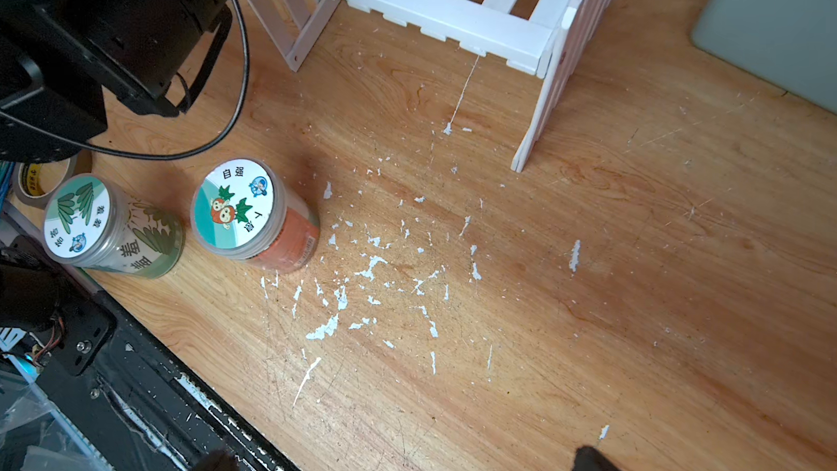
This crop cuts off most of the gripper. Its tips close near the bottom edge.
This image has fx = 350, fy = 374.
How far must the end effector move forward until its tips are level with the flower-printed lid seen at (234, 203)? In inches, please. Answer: 8.8
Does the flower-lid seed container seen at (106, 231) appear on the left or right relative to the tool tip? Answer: left
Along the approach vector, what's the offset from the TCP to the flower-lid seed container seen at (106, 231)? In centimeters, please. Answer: 23.5
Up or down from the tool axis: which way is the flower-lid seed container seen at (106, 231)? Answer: down
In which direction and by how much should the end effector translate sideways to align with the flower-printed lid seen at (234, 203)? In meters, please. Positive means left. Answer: 0.144
